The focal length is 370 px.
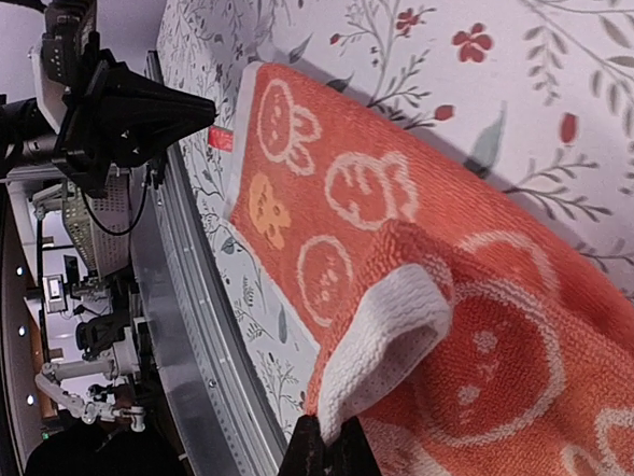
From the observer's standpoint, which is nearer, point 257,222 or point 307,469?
point 307,469

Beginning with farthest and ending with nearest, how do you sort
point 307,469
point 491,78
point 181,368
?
point 181,368, point 491,78, point 307,469

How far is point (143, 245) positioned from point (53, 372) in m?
0.557

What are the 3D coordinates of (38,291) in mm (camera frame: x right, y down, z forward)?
(-2719, 508, 2842)

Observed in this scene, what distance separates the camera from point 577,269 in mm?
86

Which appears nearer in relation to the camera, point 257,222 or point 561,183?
point 561,183

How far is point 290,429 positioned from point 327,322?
0.126 meters

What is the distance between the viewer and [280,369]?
25.5 centimetres

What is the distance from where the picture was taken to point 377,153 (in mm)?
143

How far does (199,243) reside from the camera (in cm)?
39.6

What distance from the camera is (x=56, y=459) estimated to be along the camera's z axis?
67.6 cm

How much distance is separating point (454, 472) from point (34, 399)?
17.486 feet

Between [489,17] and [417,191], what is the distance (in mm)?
71

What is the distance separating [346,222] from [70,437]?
1.079 metres

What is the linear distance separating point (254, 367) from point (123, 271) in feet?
2.925

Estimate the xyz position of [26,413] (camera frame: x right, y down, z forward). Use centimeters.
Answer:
(-357.5, 211.8, 315.8)

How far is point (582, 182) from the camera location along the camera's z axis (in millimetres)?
89

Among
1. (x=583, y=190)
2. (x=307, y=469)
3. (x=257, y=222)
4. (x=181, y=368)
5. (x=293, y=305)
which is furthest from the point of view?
(x=181, y=368)

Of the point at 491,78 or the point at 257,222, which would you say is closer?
the point at 491,78

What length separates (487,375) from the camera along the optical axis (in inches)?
3.40

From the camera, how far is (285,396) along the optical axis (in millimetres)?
254

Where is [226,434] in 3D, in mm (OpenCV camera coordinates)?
(-110, 235, 389)

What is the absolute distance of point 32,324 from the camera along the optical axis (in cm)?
377.6
